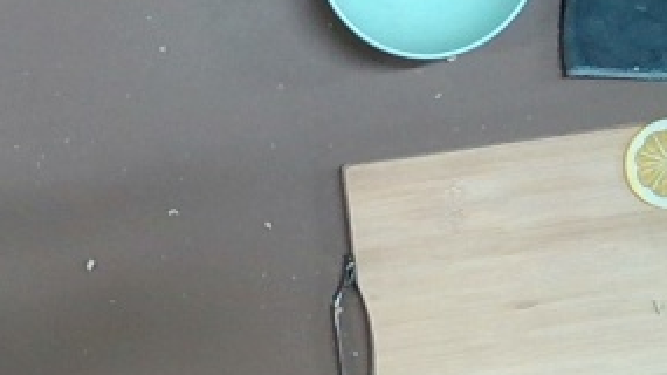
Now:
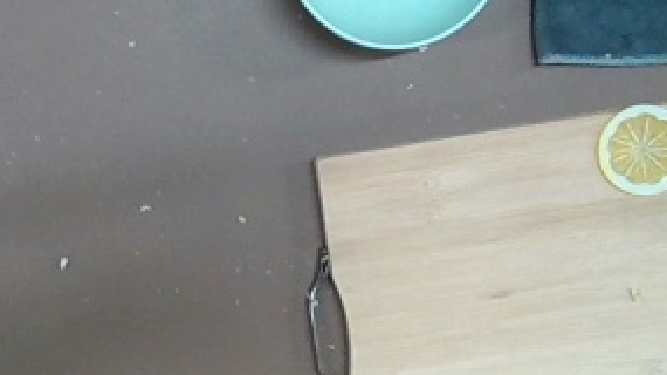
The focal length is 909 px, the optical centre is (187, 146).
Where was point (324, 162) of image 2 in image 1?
[351, 170]
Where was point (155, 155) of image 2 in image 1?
[184, 160]
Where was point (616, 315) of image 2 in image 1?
[641, 327]
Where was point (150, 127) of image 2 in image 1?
[180, 132]
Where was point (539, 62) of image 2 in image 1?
[567, 74]
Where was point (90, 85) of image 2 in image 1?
[120, 89]
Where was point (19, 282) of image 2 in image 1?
[46, 283]
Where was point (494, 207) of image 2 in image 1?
[521, 217]
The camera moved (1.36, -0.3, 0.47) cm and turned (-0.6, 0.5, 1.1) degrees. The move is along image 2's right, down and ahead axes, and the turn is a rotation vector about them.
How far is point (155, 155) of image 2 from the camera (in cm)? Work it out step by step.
In image 1: (184, 160)
Lens distortion: small
Corrected for the turn = (184, 160) rotated by (0.6, -0.5, -1.1) degrees = (176, 151)
Shift in x = 176 − 155 = 21 px
Pixels from centre = 176 − 187 = -11 px
Depth = (focal length × move right − pixels from centre × move ahead) ÷ shift = (909 × 1.36 − (-11) × 0.47) ÷ 21 = (1236.24 − (-5.17)) ÷ 21 = 1241.41 ÷ 21 = 59.1 cm
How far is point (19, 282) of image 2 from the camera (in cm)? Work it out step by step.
In image 1: (46, 283)
Lens distortion: small
Corrected for the turn = (46, 283) rotated by (0.6, -0.5, -1.1) degrees = (41, 276)
Shift in x = 41 − 19 = 22 px
Pixels from centre = 41 − 187 = -146 px
Depth = (focal length × move right − pixels from centre × move ahead) ÷ shift = (909 × 1.36 − (-146) × 0.47) ÷ 22 = (1236.24 − (-68.62)) ÷ 22 = 1304.86 ÷ 22 = 59.3 cm
